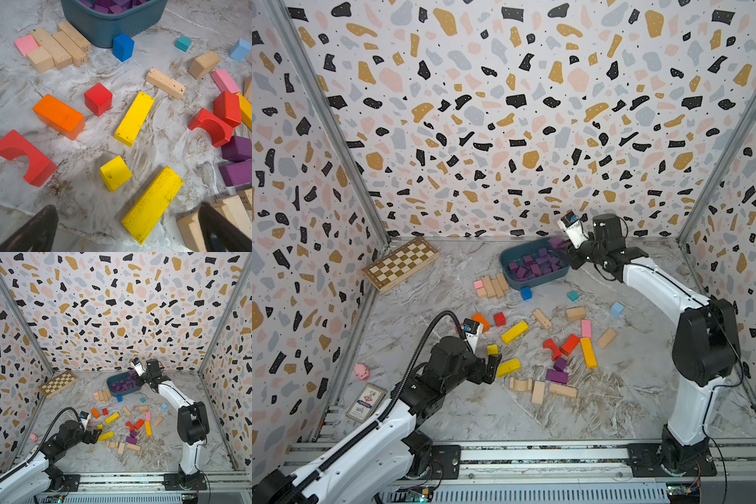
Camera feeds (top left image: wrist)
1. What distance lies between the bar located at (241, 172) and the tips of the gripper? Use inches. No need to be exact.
8
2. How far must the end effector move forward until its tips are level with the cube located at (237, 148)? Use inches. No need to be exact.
4
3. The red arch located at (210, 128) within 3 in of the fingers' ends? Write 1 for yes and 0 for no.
0
